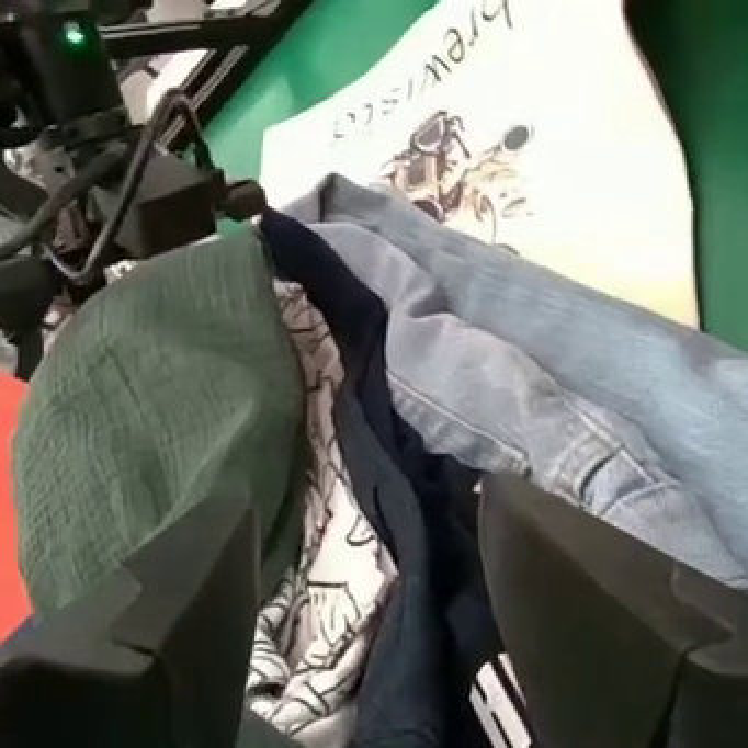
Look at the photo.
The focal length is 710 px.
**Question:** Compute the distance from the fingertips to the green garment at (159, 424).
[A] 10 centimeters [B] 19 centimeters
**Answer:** B

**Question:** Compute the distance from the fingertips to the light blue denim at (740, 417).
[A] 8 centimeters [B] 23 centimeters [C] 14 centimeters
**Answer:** C

